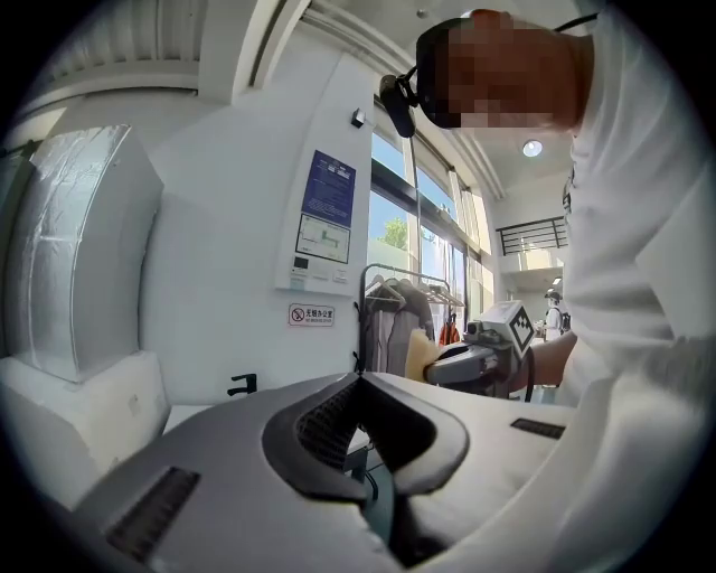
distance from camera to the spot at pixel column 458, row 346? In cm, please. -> 24.4 cm.
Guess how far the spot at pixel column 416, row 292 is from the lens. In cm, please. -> 101.1 cm.
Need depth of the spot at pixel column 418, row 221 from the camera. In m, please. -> 1.841 m.
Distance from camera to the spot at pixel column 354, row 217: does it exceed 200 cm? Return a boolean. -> False
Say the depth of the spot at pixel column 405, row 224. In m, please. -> 1.904 m.
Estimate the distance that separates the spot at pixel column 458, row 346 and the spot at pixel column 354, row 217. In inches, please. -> 36.8 in.
